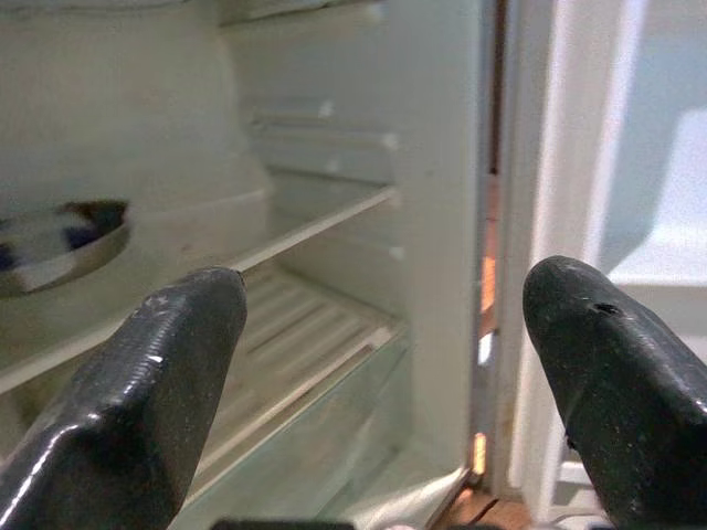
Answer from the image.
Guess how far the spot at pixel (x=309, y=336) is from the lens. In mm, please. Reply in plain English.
The picture puts the spot at pixel (x=309, y=336) at a depth of 517 mm.
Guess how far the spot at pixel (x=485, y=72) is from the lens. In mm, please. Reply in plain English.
The picture puts the spot at pixel (x=485, y=72) at a depth of 348 mm.
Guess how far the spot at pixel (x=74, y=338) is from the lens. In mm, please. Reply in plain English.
The picture puts the spot at pixel (x=74, y=338) at a depth of 279 mm.
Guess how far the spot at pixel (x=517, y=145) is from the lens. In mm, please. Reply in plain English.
The picture puts the spot at pixel (x=517, y=145) at a depth of 353 mm.
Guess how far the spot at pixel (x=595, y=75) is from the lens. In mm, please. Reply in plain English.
The picture puts the spot at pixel (x=595, y=75) at a depth of 255 mm.
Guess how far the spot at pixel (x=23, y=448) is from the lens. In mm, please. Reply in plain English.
The picture puts the spot at pixel (x=23, y=448) at a depth of 53 mm.
